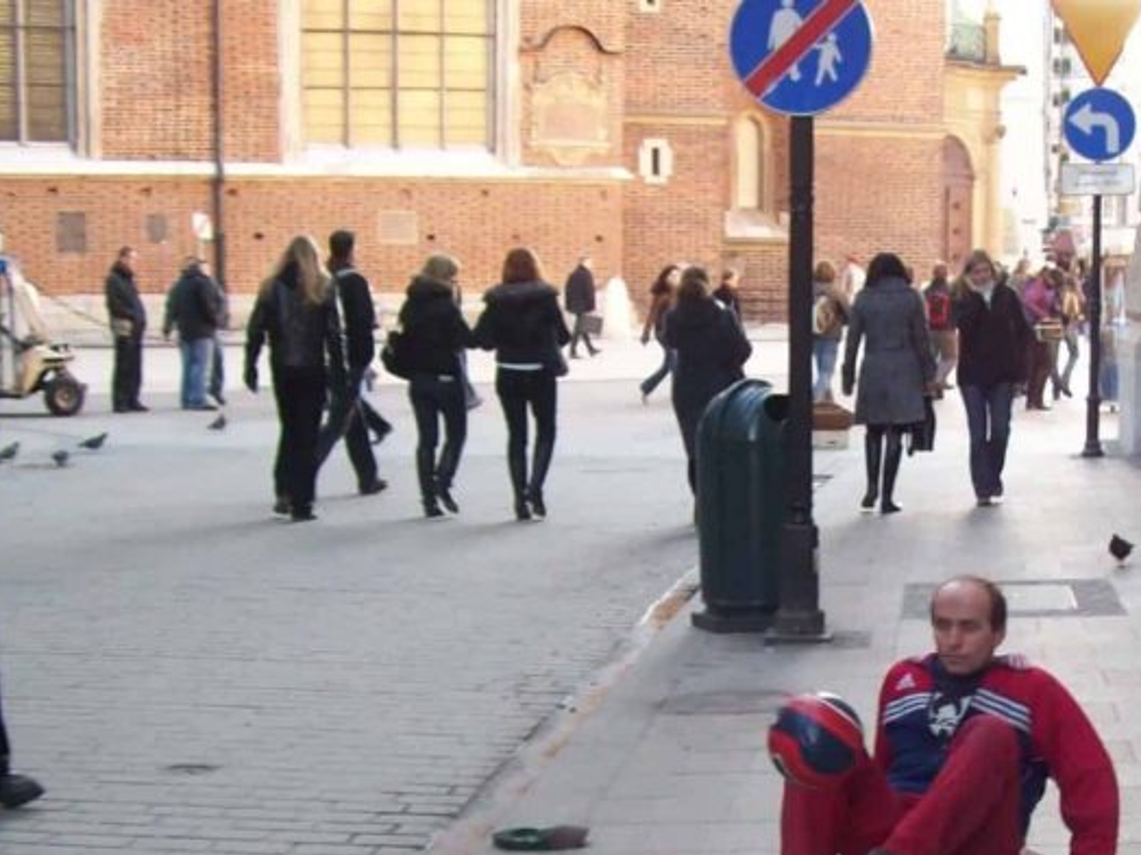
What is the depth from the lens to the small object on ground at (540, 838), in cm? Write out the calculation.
Edge pixels: (491, 841), (588, 836)
Real size parallel to the image plane: about 29.0 cm
Apparent size = sqrt((588 - 491)^2 + (841 - 836)^2) = 97 px
Focal length: about 2670 px
Depth = focal length * real size / apparent size = 2670 * 29.0 / 97 = 798.2 cm
